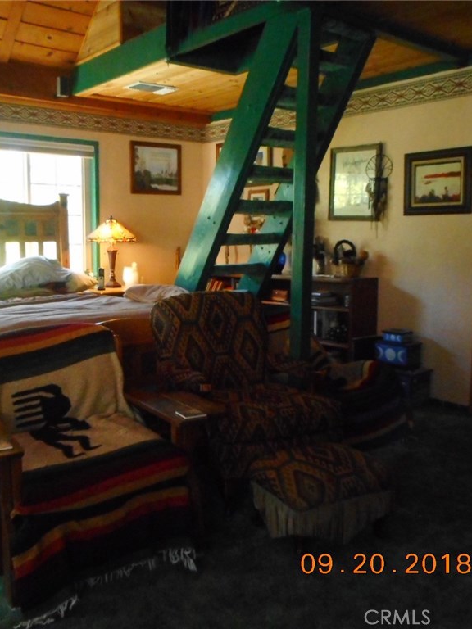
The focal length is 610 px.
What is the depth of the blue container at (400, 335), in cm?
451.2
